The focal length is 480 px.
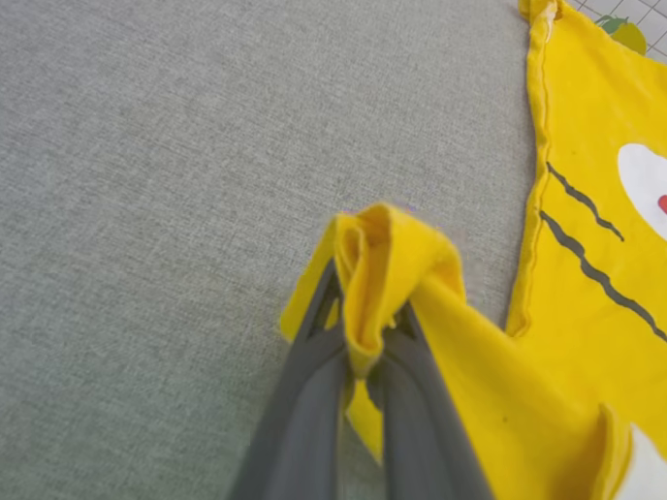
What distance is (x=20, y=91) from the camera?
0.511 ft

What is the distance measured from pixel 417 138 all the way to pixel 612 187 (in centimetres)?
10.5

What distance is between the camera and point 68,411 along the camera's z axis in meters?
0.118

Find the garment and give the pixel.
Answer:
(596, 127)

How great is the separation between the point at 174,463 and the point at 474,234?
0.129 m

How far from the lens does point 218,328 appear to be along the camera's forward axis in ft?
0.453

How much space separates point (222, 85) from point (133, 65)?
1.30 inches

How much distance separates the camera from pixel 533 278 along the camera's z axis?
175 mm

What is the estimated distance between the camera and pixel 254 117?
0.179 metres

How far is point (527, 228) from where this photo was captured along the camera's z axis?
0.621ft

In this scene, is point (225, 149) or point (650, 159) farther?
point (650, 159)

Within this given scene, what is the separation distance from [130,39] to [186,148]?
57 mm

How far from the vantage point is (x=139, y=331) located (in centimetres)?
13.1

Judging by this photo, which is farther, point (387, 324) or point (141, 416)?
point (141, 416)

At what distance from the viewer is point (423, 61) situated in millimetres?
234

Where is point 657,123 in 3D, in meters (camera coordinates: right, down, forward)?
(0.201, -0.078, 0.282)

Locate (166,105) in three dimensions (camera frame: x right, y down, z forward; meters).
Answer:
(-0.060, -0.053, 0.170)

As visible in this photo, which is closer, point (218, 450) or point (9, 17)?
point (218, 450)
